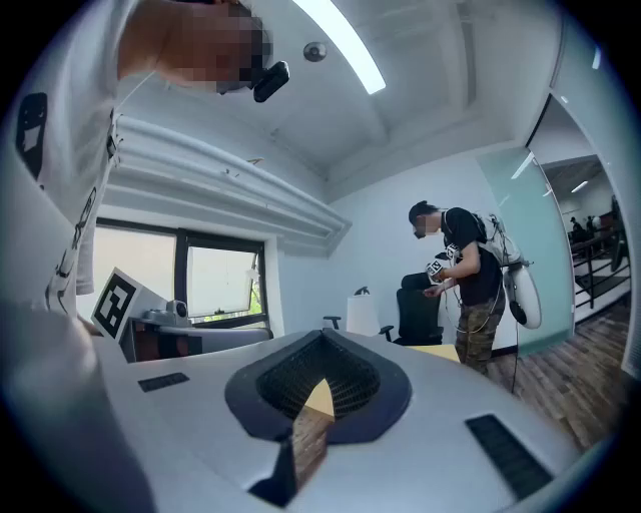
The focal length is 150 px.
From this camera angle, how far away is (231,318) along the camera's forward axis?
4.455 feet

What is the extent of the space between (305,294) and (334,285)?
59.6 centimetres

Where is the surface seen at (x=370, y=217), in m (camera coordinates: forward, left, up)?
(2.016, -0.675, 0.523)

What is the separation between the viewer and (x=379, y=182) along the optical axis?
77.34 inches

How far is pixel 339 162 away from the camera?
245.6 centimetres

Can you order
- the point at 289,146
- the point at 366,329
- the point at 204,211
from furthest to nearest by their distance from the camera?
1. the point at 289,146
2. the point at 204,211
3. the point at 366,329

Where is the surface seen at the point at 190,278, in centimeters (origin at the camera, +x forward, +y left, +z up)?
(124.8, 131.5, -22.6)

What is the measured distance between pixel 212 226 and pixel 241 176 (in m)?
0.528

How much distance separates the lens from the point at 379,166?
198.6 centimetres

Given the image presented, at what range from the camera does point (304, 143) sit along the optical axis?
2011mm

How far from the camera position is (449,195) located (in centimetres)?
138.7

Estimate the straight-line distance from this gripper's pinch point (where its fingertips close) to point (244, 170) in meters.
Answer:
1.177

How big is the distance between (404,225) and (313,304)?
1500 millimetres

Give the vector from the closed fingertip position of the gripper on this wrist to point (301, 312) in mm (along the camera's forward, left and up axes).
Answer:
(1599, 219, -607)

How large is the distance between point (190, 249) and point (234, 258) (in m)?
0.488

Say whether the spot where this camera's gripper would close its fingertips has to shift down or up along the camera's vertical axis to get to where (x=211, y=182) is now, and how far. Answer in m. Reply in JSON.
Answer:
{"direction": "up", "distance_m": 0.604}

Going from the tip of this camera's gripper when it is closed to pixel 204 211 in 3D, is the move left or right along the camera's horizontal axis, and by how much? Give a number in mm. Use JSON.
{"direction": "left", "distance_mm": 1015}

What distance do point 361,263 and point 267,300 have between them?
1.290m

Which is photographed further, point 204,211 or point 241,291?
point 241,291

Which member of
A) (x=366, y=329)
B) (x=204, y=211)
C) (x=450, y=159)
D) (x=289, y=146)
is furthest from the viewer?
(x=289, y=146)

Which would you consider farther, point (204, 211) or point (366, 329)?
point (204, 211)

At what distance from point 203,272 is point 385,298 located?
2.100 meters

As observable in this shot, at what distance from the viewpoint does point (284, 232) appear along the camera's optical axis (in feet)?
5.893

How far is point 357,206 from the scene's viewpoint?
7.083 ft

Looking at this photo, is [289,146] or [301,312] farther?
[289,146]

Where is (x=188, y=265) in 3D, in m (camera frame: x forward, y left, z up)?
(1.224, 1.313, -0.093)

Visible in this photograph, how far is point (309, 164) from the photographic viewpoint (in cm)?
232.9
